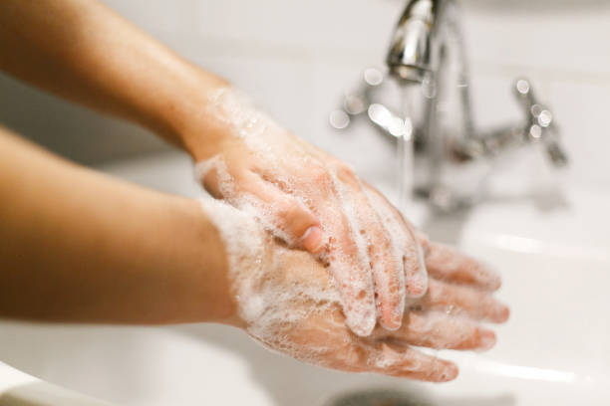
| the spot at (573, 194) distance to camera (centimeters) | 59.2 |
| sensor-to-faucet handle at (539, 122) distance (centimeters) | 52.1 |
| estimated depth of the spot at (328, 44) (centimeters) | 62.2 |
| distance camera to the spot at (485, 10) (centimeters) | 57.3 |
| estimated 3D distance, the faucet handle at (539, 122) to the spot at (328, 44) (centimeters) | 18.5 |
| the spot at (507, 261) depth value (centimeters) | 56.4 |
